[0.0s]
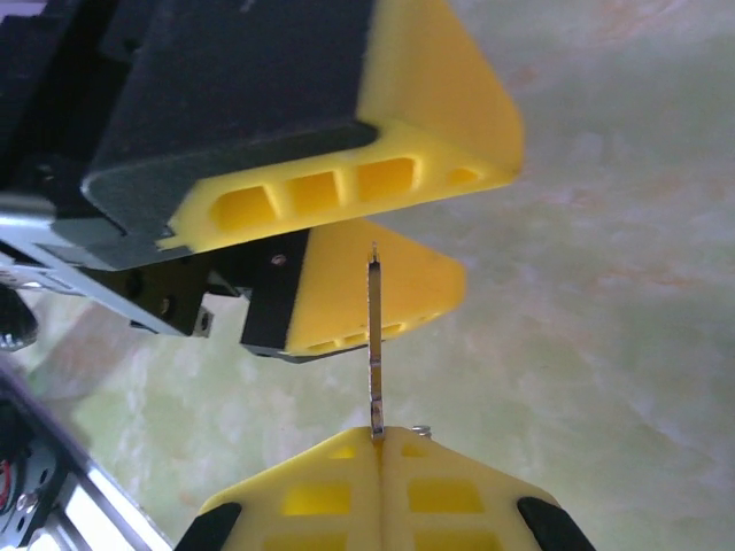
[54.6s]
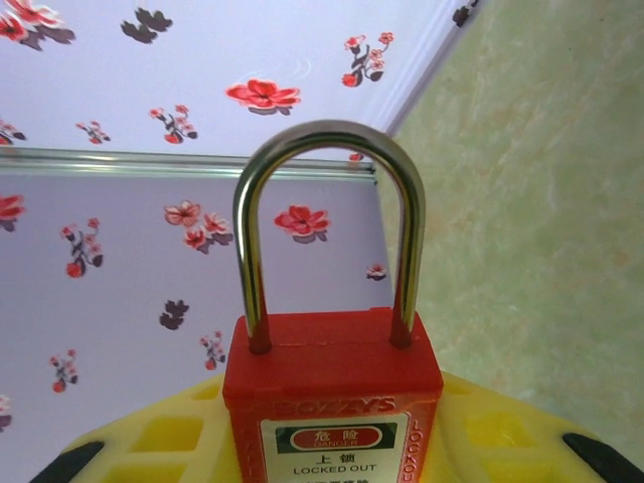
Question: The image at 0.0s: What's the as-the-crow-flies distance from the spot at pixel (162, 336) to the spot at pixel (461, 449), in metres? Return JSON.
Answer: {"answer_m": 0.224}

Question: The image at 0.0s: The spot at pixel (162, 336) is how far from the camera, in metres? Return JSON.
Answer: {"answer_m": 0.315}

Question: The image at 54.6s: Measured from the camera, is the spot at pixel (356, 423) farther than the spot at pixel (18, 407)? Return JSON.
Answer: {"answer": false}

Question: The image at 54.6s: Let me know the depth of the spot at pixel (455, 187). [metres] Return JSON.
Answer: {"answer_m": 0.522}

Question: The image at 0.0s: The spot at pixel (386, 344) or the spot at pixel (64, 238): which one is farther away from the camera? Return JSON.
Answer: {"answer": "spot at pixel (386, 344)"}

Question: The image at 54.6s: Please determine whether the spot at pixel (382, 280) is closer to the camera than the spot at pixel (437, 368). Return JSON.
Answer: {"answer": false}

